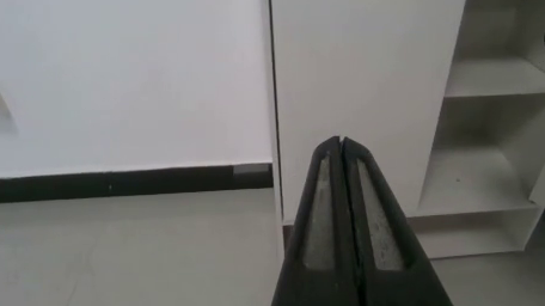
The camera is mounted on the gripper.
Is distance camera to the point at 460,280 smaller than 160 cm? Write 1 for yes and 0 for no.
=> 1
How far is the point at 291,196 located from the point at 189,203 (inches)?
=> 12.8 in
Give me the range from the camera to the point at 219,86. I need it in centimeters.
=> 74.7 cm
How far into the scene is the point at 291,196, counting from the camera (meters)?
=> 0.585 m
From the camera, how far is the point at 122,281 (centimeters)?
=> 70.7 cm
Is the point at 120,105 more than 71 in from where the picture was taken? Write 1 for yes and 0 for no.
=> 0
